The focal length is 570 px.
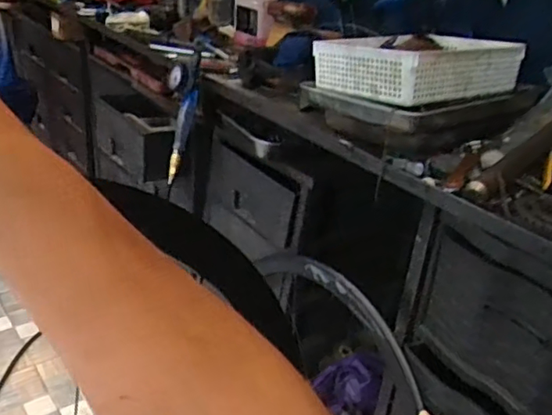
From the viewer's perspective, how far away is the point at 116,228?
0.731 feet

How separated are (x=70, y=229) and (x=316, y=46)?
2.914 feet

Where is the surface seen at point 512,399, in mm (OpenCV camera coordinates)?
(337, 274, 810)

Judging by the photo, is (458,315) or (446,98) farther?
(446,98)

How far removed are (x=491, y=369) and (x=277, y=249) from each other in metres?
0.509

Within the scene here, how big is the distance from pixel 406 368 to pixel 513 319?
209 millimetres

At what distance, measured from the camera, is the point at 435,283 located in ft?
2.925

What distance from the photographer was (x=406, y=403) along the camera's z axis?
0.933 m

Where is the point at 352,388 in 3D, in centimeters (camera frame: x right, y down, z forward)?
(16.6, 39.5, 124.0)

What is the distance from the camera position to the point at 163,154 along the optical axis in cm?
131.1

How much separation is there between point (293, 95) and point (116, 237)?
3.332ft

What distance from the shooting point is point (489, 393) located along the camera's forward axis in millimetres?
850

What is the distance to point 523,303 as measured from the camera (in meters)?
0.766

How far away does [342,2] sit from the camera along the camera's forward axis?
1369 millimetres

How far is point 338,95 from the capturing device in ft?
3.231

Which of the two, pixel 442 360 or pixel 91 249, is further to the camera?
pixel 442 360

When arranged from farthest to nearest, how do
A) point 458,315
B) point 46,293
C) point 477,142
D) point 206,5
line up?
point 206,5
point 477,142
point 458,315
point 46,293

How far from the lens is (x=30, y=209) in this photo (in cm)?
20.0

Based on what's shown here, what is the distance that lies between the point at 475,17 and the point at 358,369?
790mm

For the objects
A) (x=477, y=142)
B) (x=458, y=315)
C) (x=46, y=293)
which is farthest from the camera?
(x=477, y=142)

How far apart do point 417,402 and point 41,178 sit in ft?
2.722

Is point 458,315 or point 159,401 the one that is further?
point 458,315

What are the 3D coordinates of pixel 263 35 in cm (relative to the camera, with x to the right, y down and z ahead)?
(-3.6, -48.2, 159.4)
